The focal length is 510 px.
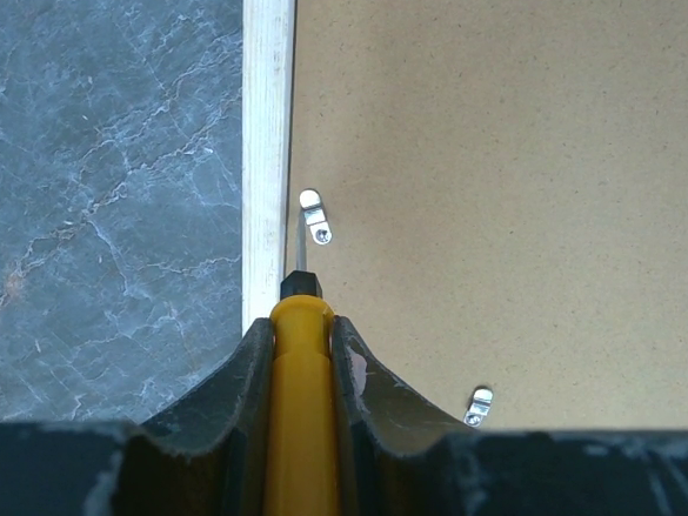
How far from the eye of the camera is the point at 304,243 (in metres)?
0.208

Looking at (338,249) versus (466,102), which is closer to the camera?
(466,102)

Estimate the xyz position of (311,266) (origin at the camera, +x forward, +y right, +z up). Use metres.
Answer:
(0.212, -0.014, -0.003)

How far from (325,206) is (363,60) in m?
0.055

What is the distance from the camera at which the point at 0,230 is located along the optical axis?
9.13 inches

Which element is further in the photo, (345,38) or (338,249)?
(338,249)

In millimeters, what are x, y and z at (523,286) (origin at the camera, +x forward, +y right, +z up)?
(204, 70, -11)

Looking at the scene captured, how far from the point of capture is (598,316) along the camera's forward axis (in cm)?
20.6

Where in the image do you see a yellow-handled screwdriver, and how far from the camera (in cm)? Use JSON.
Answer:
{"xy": [302, 383], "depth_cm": 9.6}

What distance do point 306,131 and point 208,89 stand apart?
0.144 feet

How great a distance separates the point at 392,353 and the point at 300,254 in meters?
0.060

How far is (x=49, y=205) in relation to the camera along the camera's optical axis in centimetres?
22.4

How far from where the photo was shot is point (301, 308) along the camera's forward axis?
0.432 feet

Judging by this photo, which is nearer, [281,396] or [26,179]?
[281,396]

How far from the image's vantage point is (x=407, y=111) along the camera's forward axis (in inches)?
7.19

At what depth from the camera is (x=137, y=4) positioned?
0.186 m

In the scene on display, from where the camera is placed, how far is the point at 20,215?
22.7 cm

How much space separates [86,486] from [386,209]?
0.174m
